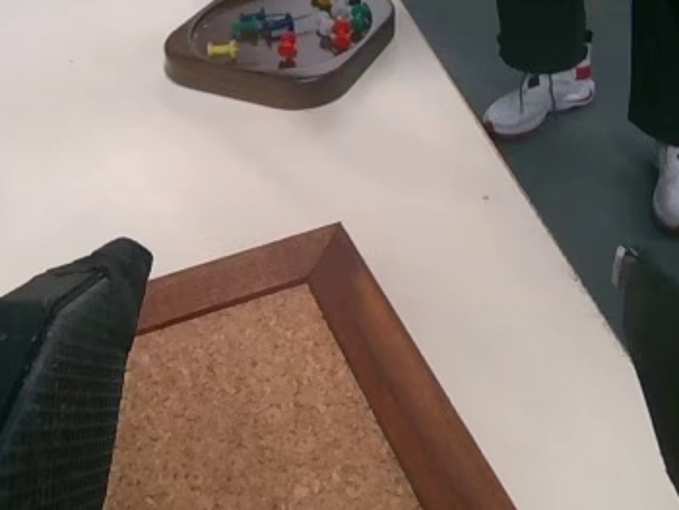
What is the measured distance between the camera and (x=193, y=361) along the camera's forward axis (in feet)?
0.672

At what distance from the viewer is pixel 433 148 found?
290 mm

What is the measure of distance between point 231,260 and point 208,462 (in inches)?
2.57

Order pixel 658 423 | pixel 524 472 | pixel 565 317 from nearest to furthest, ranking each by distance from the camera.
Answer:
pixel 658 423 < pixel 524 472 < pixel 565 317

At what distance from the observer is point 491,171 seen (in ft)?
0.910

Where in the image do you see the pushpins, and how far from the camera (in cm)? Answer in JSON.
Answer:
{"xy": [323, 24], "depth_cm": 33.9}

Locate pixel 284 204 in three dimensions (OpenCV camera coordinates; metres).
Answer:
(-0.020, -0.018, 0.270)

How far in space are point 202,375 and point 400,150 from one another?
0.421 feet

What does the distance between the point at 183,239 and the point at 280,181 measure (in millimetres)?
44

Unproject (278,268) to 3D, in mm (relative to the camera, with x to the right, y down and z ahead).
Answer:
(-18, 4, 225)

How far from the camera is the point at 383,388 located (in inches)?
7.61

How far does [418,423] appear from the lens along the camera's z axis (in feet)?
0.608

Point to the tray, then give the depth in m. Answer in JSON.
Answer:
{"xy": [280, 59], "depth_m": 0.326}

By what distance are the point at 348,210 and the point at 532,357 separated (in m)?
0.084

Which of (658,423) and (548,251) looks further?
(548,251)

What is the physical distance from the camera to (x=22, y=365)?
0.228ft

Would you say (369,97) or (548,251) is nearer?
(548,251)

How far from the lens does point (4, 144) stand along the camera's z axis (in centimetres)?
31.2

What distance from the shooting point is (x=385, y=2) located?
353 millimetres
